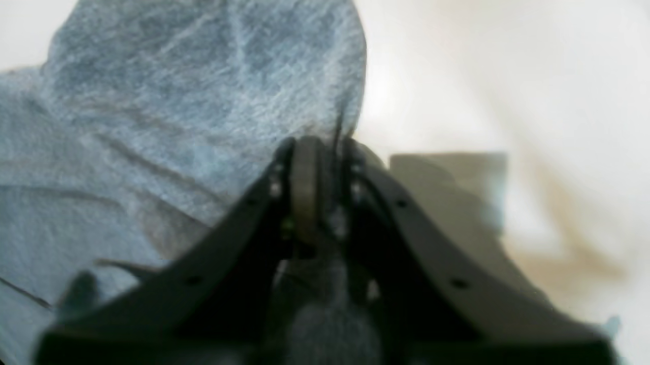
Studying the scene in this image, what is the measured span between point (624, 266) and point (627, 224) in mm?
15

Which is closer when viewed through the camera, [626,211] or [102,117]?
[626,211]

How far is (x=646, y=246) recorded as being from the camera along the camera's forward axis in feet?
0.303

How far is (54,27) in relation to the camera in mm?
154

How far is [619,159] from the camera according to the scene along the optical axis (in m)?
0.090

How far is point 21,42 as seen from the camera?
0.536 ft

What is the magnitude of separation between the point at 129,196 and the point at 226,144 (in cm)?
6.3

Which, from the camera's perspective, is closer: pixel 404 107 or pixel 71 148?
pixel 404 107

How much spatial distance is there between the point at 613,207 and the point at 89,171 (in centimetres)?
23.2

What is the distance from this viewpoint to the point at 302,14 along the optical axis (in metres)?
0.106

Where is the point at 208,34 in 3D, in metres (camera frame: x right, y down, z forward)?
(-0.050, -0.063, 0.117)

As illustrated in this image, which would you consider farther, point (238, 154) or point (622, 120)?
point (238, 154)

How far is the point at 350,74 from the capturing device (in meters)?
0.106

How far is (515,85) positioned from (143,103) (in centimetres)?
15.5

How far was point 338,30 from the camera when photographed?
10.5 cm

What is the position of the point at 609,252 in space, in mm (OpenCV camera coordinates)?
(99, 24, 96)

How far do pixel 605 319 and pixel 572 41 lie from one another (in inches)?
3.91

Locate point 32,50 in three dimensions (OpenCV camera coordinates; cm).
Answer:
(-17.6, -7.9, 16.2)

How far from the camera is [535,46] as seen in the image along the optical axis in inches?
3.60

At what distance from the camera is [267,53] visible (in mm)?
114
